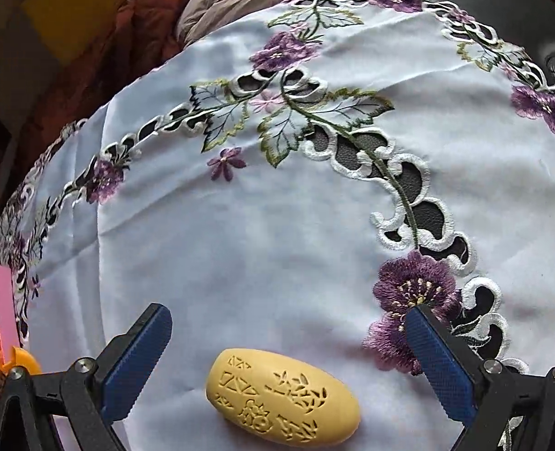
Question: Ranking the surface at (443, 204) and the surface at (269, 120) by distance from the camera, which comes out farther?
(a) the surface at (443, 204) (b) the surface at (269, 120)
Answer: (b)

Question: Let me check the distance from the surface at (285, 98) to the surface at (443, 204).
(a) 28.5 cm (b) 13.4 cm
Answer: (b)

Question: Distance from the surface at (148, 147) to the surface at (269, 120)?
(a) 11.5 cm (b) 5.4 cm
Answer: (a)

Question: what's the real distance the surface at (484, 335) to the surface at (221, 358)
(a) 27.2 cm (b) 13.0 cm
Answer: (b)

